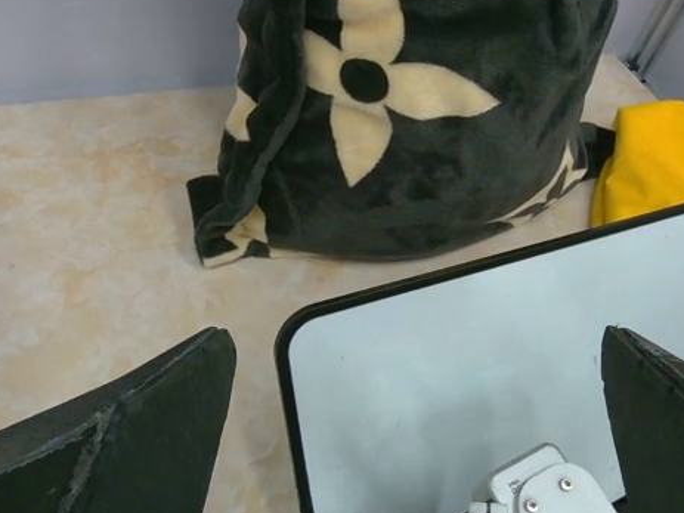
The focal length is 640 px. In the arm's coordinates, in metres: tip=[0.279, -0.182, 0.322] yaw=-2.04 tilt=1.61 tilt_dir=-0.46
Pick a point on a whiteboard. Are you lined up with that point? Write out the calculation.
Whiteboard: pixel (442, 365)
Going straight down, the gripper lands: below the picture
Error right in the picture ~ 0.048 m
Error up in the picture ~ 0.095 m
Picture right, in the arm's axes = (cos(yaw), sin(yaw)) = (cos(-2.04), sin(-2.04)) = (-0.452, -0.892)
Picture up, in the arm's axes = (-sin(yaw), cos(yaw)) = (0.892, -0.452)
Move = error right * picture right + error up * picture up = 0.048 * (-0.452, -0.892) + 0.095 * (0.892, -0.452) = (0.063, -0.086) m
Goal = tip + move = (0.279, -0.182) + (0.063, -0.086) = (0.342, -0.268) m
Distance to move = sqrt(0.063**2 + (-0.086)**2) = 0.107 m
Lined up (within 0.02 m)? 0.107 >= 0.02, so no
